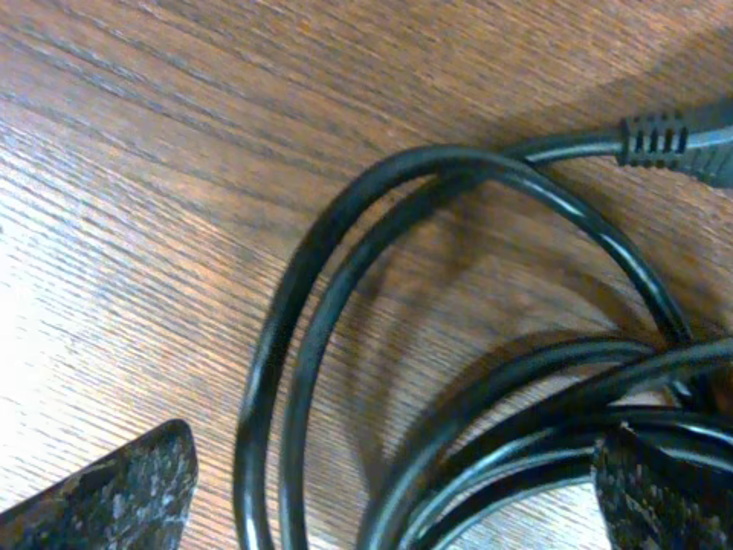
Depth-wise, of the spot at pixel (701, 122) and the spot at pixel (437, 431), the nearer is the spot at pixel (701, 122).
Measured in 3D, the distance from the spot at pixel (35, 71) to the spot at pixel (113, 283) is 1.9 in.
The estimated depth of the spot at pixel (113, 283) from the camera is 4.8 in.
The range from the camera to the spot at pixel (527, 78) is 4.3 in.
By my estimate, the spot at pixel (620, 174) is 4.4 in from the camera.
The distance from the camera to the spot at pixel (445, 246) is 4.6 in.
From the spot at pixel (527, 78) to the spot at pixel (620, 174) it is 1.2 in.
